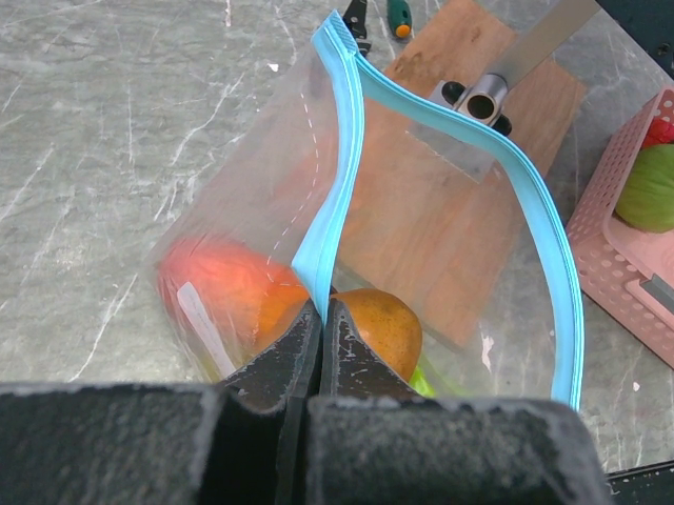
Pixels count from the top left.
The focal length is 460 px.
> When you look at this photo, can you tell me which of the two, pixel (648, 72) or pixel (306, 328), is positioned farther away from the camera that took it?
pixel (648, 72)
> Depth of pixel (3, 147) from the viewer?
around 14.5 inches
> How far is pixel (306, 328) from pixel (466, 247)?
around 14.2 inches
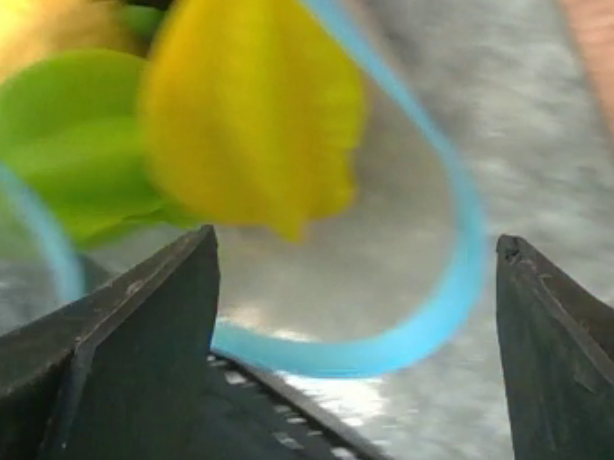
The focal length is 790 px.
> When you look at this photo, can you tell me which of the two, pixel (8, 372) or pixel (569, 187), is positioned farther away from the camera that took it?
pixel (569, 187)
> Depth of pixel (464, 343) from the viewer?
around 11.8 inches
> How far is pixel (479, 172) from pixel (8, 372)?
around 9.2 inches
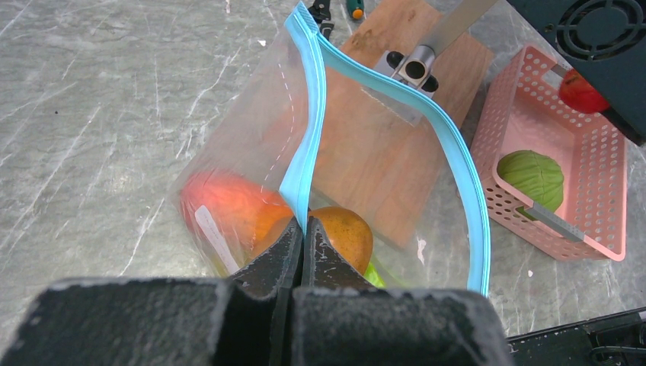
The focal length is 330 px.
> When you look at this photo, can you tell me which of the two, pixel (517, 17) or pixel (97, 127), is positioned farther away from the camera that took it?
pixel (517, 17)
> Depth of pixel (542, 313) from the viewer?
around 17.5 inches
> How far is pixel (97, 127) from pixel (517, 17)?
around 31.7 inches
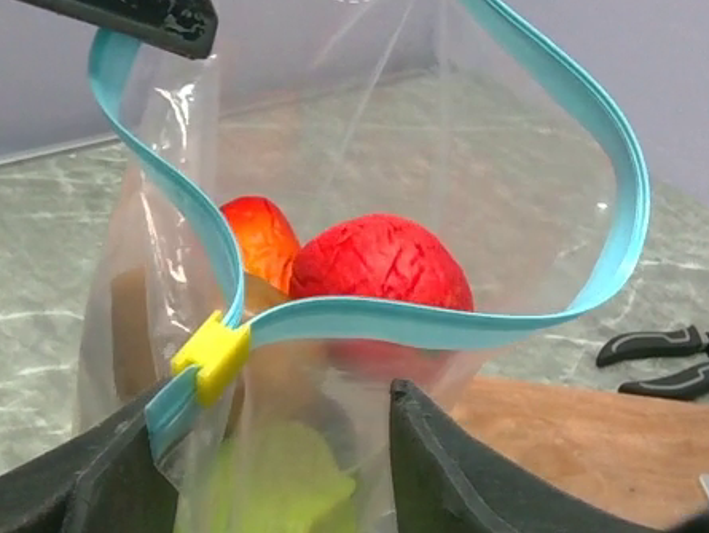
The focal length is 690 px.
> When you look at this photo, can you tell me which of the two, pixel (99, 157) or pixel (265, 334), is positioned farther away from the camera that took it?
pixel (99, 157)
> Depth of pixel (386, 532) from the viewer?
around 13.3 inches
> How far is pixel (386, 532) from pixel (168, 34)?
around 10.0 inches
